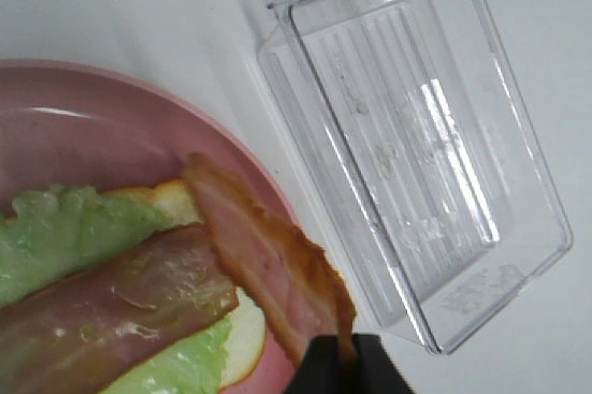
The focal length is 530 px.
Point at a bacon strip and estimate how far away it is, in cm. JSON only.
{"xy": [77, 333], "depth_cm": 19.8}
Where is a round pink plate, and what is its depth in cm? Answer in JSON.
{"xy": [77, 123], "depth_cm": 22.5}
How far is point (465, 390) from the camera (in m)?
0.35
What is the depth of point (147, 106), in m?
0.23
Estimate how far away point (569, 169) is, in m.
0.42
